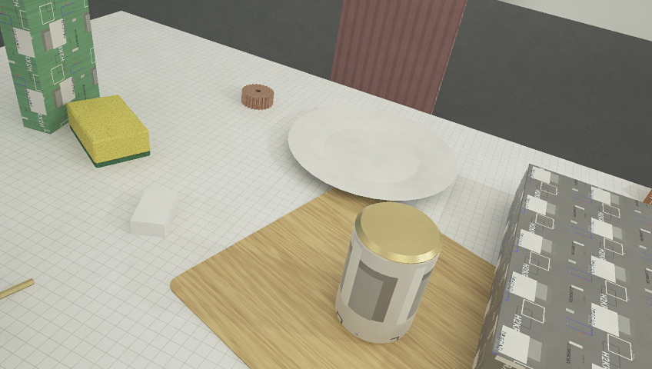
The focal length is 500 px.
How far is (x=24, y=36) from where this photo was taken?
558mm

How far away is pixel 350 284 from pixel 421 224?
0.262 ft

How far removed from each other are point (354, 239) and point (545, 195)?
11.10 inches

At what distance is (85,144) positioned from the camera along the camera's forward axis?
1.966 ft

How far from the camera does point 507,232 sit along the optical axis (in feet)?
1.888

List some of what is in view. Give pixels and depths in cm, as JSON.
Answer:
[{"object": "can", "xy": [387, 270], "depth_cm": 39.0}, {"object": "gear", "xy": [257, 97], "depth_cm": 75.3}, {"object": "sponge", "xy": [108, 130], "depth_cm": 59.3}]

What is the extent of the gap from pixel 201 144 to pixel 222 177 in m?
0.080

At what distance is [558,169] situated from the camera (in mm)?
756

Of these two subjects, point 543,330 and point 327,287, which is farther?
point 327,287

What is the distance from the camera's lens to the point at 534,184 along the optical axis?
0.586 metres

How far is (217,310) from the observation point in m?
0.451

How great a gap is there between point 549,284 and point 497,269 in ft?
0.260

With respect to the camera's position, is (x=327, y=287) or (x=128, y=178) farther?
(x=128, y=178)

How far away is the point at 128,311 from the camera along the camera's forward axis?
0.438 metres

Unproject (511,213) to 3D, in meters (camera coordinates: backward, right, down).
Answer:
(-0.605, 0.225, 0.035)

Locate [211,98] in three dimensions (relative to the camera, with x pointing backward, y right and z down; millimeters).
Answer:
(-772, -177, -134)

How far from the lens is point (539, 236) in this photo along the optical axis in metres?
0.508

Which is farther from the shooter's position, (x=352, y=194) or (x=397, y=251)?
(x=352, y=194)
